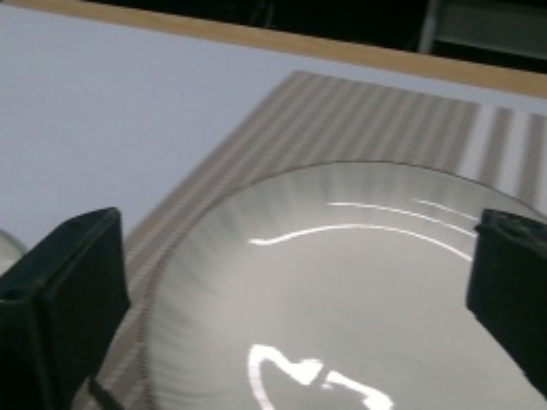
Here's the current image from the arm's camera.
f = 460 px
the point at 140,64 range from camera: 42 cm
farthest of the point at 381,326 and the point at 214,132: The point at 214,132
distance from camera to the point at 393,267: 22 cm
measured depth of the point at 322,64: 41 cm
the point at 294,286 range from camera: 21 cm
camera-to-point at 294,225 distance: 23 cm
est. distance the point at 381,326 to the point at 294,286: 4 cm
